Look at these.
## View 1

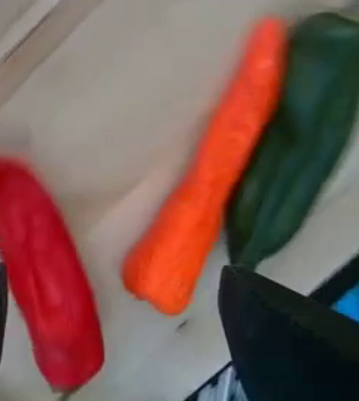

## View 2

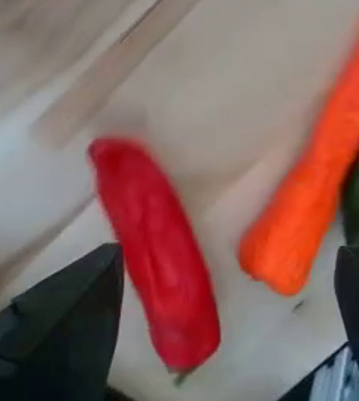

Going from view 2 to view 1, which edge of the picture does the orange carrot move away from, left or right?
right
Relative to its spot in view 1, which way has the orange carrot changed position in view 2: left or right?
right
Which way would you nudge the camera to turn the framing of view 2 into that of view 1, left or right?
right
